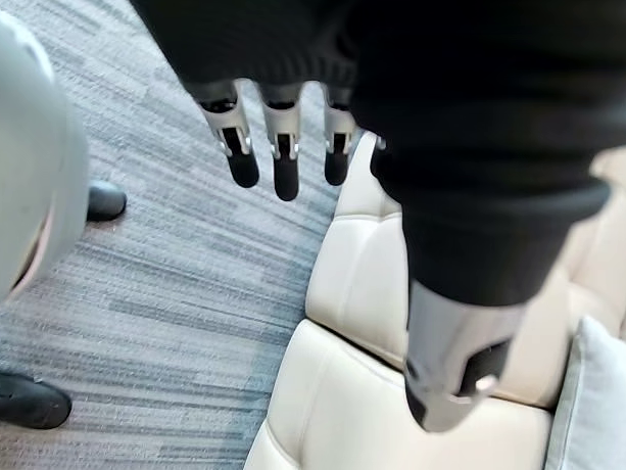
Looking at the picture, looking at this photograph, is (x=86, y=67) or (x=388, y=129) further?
(x=86, y=67)

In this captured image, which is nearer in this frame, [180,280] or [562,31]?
[562,31]

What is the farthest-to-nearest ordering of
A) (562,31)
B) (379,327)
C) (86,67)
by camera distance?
(86,67) → (379,327) → (562,31)

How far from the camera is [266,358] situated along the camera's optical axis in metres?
0.656

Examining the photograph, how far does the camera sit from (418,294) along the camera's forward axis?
0.078 meters

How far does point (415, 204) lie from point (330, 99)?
0.080 meters

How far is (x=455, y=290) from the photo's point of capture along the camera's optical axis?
0.068 meters

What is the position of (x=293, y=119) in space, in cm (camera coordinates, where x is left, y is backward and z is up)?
(0.9, -14.5, 5.3)

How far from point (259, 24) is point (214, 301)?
1.953 ft

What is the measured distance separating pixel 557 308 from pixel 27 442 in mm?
818

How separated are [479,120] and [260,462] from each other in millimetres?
647

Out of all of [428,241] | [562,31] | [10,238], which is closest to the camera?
[562,31]

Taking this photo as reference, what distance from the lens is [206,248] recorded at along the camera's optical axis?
0.601 metres

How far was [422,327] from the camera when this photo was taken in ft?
0.255

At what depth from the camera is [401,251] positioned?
0.430 meters

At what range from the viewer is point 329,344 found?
499 millimetres

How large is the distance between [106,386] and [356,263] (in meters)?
0.460

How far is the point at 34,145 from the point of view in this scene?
18.0cm

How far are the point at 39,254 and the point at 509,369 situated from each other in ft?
1.658

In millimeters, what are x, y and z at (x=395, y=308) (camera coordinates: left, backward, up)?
(-110, -406, -97)

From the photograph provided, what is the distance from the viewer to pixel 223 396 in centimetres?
61.2

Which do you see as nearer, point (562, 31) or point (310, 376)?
point (562, 31)

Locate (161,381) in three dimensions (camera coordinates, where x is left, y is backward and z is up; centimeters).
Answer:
(27.1, -55.7, -26.3)
